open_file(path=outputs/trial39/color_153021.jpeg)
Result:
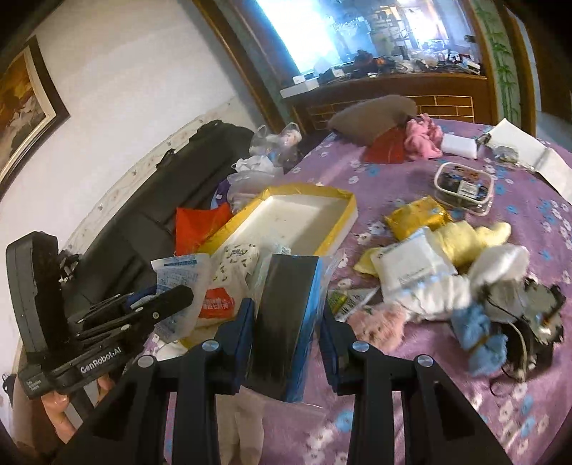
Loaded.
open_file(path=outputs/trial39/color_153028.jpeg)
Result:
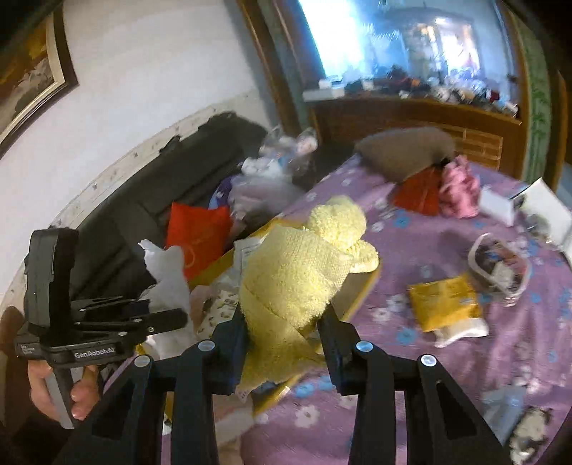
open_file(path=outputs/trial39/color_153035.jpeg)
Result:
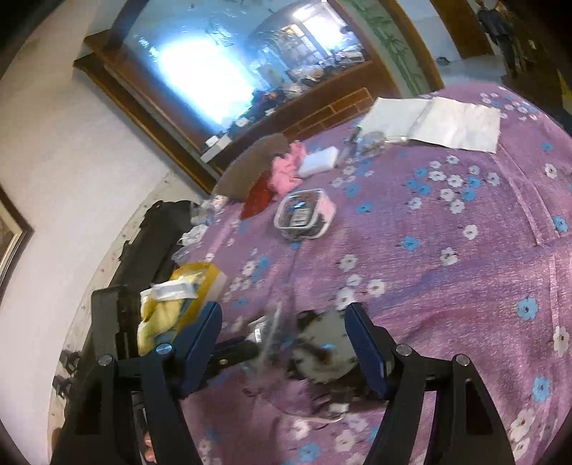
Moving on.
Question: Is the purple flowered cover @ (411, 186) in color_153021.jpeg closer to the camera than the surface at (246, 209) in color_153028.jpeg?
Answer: yes

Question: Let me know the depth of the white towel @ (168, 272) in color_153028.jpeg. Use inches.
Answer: approx. 8.5 inches

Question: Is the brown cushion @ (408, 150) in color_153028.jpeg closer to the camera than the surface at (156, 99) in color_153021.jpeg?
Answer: yes

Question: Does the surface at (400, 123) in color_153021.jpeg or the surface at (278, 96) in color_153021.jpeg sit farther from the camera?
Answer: the surface at (278, 96) in color_153021.jpeg

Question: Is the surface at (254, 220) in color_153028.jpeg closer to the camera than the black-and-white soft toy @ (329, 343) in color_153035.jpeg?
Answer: no

